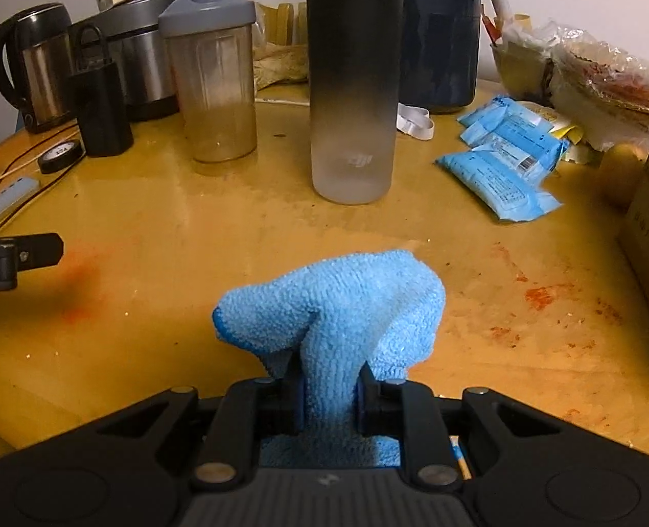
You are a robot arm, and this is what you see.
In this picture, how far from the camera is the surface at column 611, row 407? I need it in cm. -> 18 cm
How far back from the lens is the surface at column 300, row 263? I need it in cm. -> 28 cm
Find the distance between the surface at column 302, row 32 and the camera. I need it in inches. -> 31 in
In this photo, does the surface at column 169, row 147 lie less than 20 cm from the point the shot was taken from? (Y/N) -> N
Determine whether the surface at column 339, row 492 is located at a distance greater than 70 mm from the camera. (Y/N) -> N
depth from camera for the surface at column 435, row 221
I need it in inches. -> 13 in
